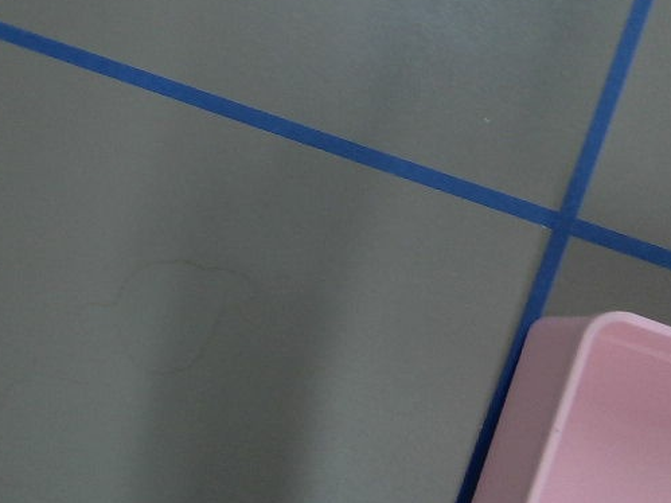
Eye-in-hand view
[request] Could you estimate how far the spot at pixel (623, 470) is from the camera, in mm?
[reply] around 354 mm
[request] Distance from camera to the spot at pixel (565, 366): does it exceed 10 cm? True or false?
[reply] true
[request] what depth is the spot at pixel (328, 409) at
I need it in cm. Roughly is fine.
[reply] around 36 cm
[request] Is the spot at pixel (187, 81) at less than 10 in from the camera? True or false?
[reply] false
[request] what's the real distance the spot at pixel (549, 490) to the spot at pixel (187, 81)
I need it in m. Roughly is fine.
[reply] around 0.31 m
